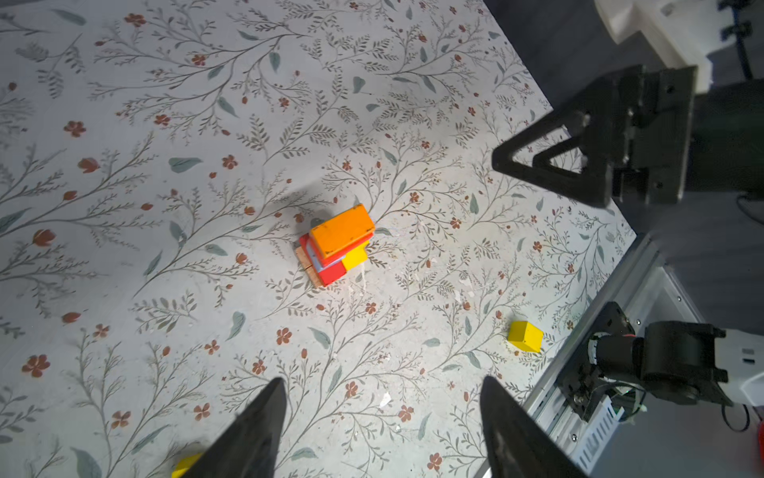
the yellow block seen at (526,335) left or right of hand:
Right
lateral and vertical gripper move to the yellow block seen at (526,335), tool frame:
Right 20.3 cm, then down 19.2 cm
